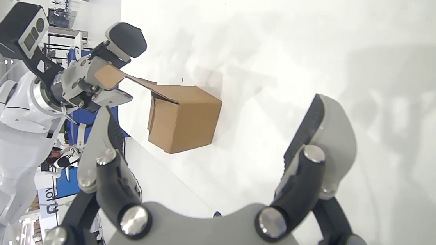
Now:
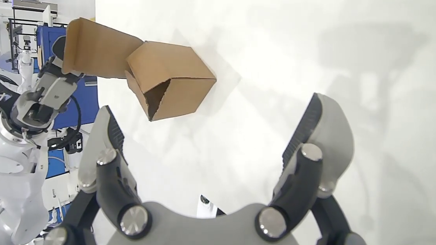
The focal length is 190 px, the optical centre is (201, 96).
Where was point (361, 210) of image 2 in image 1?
[355, 208]
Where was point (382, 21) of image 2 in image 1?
[357, 27]
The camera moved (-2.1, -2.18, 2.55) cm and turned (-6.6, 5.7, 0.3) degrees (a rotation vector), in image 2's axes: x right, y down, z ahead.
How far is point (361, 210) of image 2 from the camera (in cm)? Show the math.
Same point in image 1: (355, 208)
Lens distortion: too large to triangulate
Depth ≈ 16.2 cm
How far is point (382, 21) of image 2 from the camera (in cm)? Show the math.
Same point in image 1: (357, 27)
Lens distortion: too large to triangulate
Depth ≈ 14.3 cm
